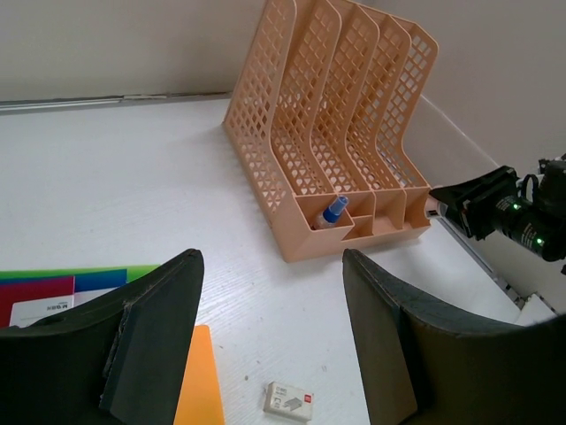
From the orange folder located at (199, 407), the jaws are off to the right as seen in the photo.
Measured against the orange folder located at (199, 407), the small bottle located at (327, 219) falls to the right in the image.
Camera depth of the orange folder located at (199, 407) relative to the small bottle located at (327, 219): closer.
Along the image's vertical axis, the small bottle located at (327, 219) is displaced from the orange folder located at (199, 407) in this direction: up.
